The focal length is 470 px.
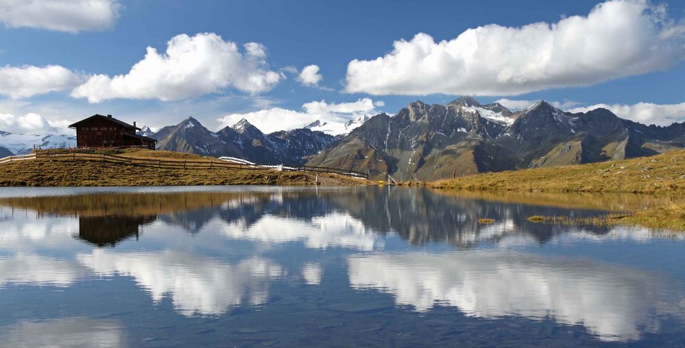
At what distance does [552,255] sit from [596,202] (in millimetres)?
35514

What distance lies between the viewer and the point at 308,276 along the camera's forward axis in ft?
60.4

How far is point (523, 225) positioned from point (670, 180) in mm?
49474

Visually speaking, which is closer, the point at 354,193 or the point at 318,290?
the point at 318,290

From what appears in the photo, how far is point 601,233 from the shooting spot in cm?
2958

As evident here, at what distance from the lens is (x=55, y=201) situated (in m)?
54.2

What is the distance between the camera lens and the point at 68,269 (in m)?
19.5

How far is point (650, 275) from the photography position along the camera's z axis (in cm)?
1866

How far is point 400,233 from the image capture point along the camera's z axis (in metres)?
30.4

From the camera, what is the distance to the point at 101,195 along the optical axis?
64188 millimetres

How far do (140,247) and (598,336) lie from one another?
21.1m

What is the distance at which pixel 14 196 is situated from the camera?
6469cm

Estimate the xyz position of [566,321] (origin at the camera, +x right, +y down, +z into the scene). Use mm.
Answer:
(6450, 4250, 13391)

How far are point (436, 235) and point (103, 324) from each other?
2070cm

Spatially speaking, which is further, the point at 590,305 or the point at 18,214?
the point at 18,214

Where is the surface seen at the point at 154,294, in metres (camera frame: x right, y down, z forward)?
(-6.43, 4.12, 15.92)

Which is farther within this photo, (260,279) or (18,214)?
(18,214)

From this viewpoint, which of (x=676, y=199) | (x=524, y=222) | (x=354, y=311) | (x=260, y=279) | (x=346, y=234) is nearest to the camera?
(x=354, y=311)

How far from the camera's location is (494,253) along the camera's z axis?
2331cm

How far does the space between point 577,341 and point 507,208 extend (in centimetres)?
3683

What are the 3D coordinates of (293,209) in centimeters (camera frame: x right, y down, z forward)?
(-500, 357, 4712)

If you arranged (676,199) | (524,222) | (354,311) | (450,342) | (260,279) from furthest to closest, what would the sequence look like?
1. (676,199)
2. (524,222)
3. (260,279)
4. (354,311)
5. (450,342)

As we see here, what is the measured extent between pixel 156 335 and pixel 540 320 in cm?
1066
